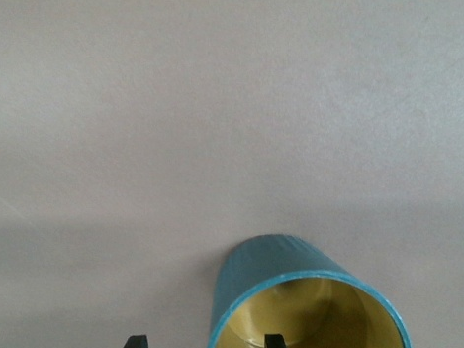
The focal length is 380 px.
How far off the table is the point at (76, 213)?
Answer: It's 0 mm up.
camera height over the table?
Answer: The camera is at 238 mm.
